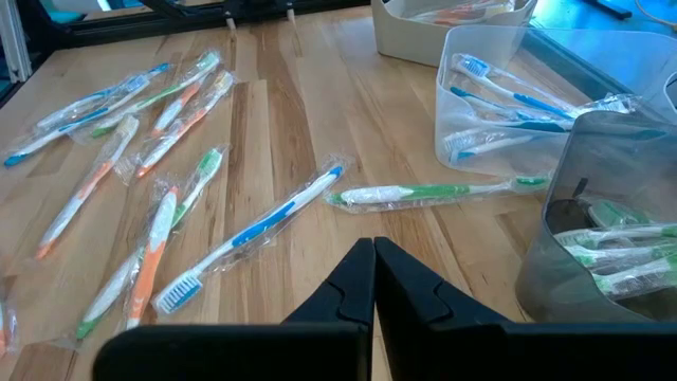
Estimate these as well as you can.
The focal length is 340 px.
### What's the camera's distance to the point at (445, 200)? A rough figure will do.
Roughly 0.30 meters.

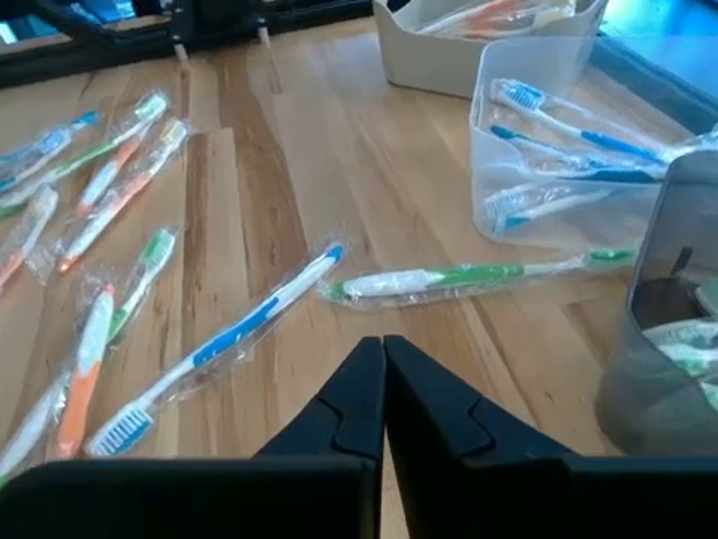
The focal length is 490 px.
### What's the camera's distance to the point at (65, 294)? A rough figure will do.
Roughly 0.33 meters.

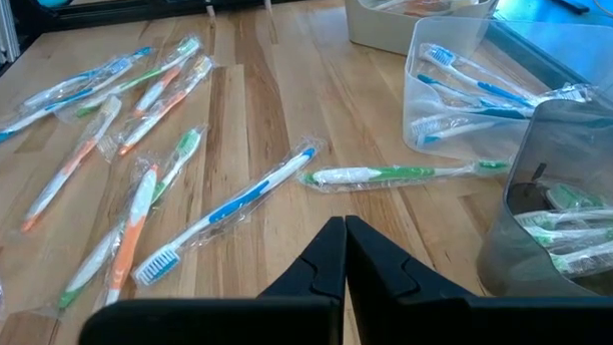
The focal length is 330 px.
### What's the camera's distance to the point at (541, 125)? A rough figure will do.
Roughly 0.24 meters.

